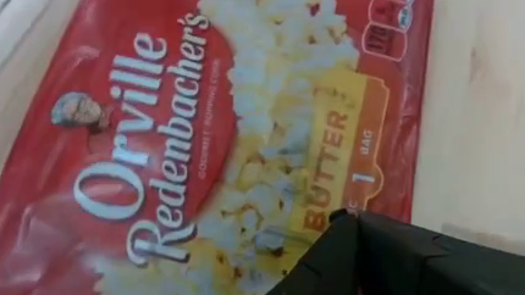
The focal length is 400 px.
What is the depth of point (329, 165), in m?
0.12
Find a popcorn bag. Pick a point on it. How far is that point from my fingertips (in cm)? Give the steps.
Where the fingertips would meet: at (354, 232), depth ≈ 11.0 cm
Popcorn bag: at (222, 121), depth ≈ 11.6 cm
Ahead = object depth - fingertip depth = 11.6 - 11.0 = 0.6 cm
Right of the fingertips ≈ -3.8 cm
Down from the fingertips ≈ -3.1 cm
Straight-line distance = √(ahead² + right² + down²) = √(0.6² + (-3.8)² + (-3.1)²) = 4.9 cm
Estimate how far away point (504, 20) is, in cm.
14.1
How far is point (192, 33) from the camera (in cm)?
12.5
